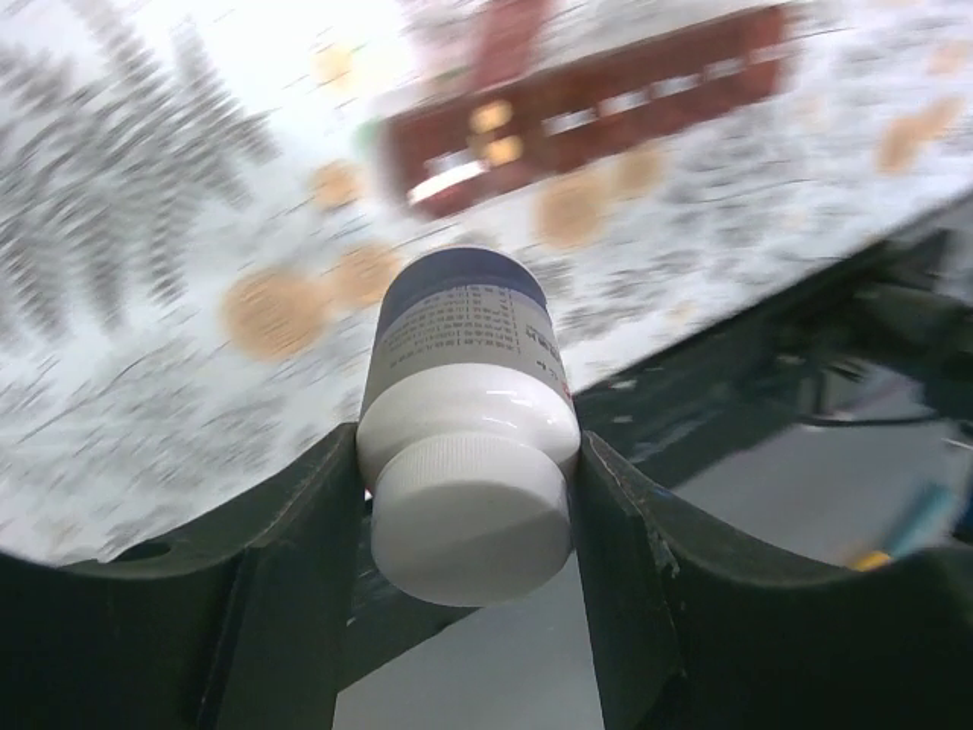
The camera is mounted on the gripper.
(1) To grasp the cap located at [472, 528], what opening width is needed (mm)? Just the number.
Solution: 36
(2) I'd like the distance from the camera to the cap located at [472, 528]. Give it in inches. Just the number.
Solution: 4.3
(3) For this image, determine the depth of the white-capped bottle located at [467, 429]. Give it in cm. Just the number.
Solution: 11.4
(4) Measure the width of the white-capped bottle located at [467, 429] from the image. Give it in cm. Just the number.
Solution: 4.6
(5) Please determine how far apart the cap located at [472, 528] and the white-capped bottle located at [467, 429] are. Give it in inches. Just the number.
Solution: 0.7
